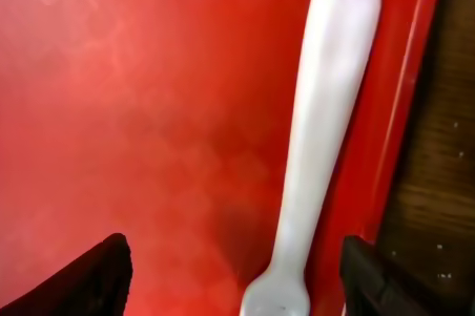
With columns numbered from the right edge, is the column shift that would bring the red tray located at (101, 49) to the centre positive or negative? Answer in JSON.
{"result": "negative"}

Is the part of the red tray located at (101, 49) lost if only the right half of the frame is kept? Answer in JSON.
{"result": "yes"}

